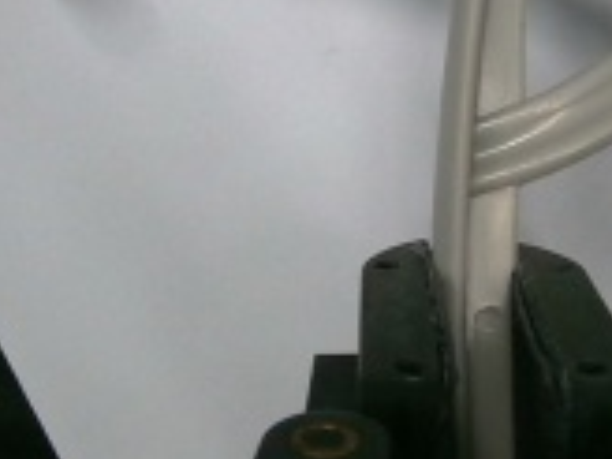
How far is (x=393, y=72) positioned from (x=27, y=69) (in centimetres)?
6.4

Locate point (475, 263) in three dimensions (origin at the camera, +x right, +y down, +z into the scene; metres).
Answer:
(0.019, 0.004, 0.090)

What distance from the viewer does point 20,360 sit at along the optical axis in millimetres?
136

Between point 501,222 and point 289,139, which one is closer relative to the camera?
point 501,222

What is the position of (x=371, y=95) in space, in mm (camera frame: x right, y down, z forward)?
(11, -21, 130)

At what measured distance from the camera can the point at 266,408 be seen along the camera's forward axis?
0.124m

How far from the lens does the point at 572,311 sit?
0.264 ft

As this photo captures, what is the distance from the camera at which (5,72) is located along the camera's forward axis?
0.489 feet

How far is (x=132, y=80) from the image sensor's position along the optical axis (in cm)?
14.2

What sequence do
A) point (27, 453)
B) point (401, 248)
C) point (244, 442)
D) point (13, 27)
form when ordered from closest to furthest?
point (401, 248) → point (244, 442) → point (13, 27) → point (27, 453)

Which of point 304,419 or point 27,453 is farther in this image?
point 27,453

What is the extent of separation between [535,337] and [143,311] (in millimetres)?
72

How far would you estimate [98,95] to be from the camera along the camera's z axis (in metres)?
0.143

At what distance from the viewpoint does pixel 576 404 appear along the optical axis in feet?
0.226

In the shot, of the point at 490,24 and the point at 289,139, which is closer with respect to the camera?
the point at 490,24

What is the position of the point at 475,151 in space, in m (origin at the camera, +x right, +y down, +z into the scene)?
(0.019, -0.009, 0.089)

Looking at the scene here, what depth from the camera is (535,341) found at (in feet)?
0.259

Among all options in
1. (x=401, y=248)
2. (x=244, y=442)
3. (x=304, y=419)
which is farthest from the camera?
(x=244, y=442)

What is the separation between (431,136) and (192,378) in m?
0.053

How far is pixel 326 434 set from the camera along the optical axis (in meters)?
0.070

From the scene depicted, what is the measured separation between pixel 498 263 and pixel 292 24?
65 millimetres

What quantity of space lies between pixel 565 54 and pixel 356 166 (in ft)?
0.120
